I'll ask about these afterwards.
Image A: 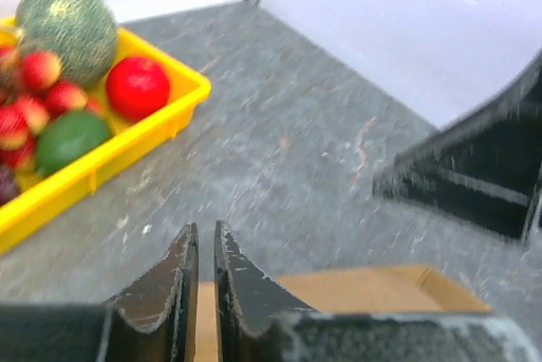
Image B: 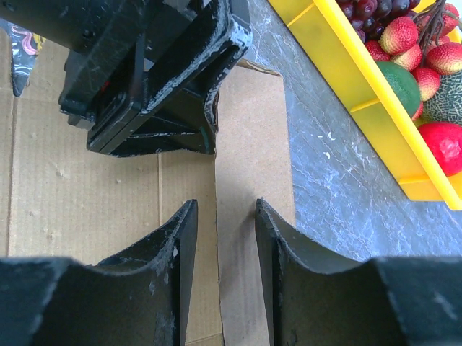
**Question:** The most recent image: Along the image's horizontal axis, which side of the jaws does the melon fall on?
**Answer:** Right.

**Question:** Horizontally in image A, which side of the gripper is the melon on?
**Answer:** Left.

